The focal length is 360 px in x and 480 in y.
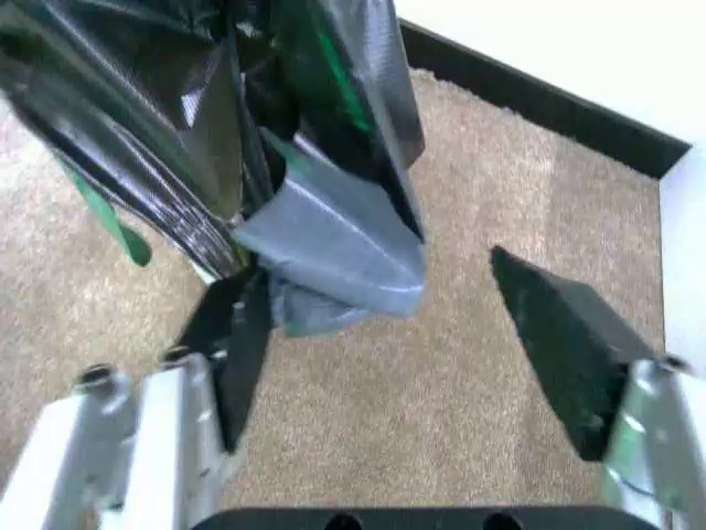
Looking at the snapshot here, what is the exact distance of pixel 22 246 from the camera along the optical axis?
1.339 feet

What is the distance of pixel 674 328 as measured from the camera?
423mm

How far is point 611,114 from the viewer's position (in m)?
0.519

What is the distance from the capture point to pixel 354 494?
0.344m

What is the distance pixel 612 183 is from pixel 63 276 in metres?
0.736

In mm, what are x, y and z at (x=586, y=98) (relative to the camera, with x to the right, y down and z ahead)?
(349, -189, 521)

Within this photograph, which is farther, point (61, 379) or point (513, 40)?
point (513, 40)

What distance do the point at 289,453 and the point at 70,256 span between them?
30.8 centimetres

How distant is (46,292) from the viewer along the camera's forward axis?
0.391 m

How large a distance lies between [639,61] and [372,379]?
0.470 meters

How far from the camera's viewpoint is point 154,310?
0.396 m

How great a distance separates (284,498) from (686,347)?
1.496 ft

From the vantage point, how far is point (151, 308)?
0.396 meters

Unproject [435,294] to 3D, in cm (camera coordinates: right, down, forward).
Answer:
(10.3, 2.2, 43.0)

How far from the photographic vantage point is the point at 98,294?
0.396 metres
